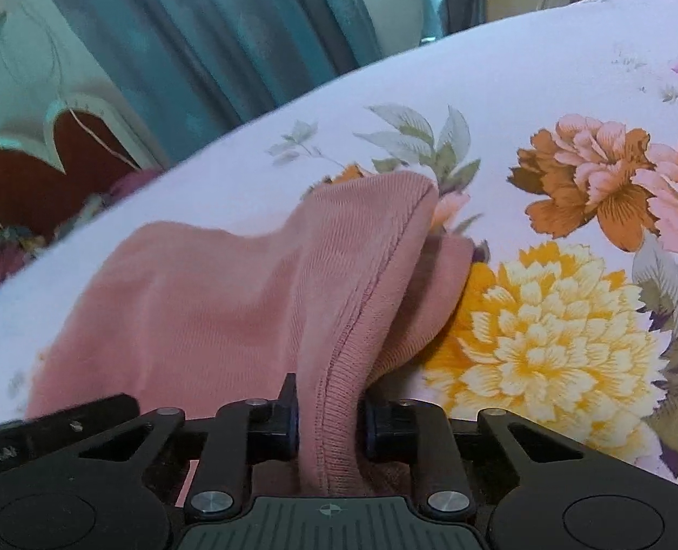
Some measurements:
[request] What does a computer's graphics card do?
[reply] It processes and renders the images that are shown on the screen.
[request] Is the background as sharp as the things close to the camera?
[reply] No, the background looks softer and blurrier than the things near the camera.
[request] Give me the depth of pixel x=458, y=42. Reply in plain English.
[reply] Maybe 361 millimeters.
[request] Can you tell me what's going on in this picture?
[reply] A black two-fingered gripper is holding a fold of pink knitted fabric over a white surface printed with large flowers, with blue-teal curtains and a dark red, pale-edged shape behind.
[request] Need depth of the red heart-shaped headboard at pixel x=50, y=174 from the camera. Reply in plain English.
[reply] It's about 1361 millimeters away.
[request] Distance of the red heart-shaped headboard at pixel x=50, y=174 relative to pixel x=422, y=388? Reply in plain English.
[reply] roughly 1812 millimeters
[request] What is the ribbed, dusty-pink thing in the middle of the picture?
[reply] It is a piece of soft knitted fabric, probably a garment, with a fold of it pinched upward.
